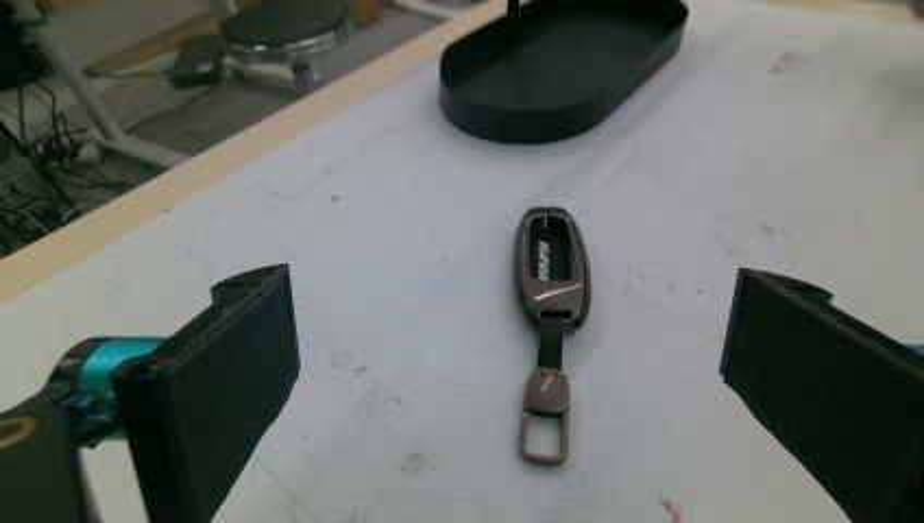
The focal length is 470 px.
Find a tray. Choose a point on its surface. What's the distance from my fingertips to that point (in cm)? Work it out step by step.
Where the fingertips would meet: at (502, 292), depth ~ 11.4 cm
Tray: at (541, 73), depth ~ 45.4 cm
Forward = object depth - fingertip depth = 45.4 - 11.4 = 34.0 cm
Right of the fingertips ~ 6.7 cm
Down from the fingertips ~ -18.9 cm
Total distance = sqrt(forward**2 + right**2 + down**2) = sqrt(34.0**2 + 6.7**2 + (-18.9)**2) = 39.5 cm
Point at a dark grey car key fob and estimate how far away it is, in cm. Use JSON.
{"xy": [550, 256], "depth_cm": 27.1}
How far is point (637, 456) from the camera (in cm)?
20.4
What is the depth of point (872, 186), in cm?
31.4
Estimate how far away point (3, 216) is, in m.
1.258
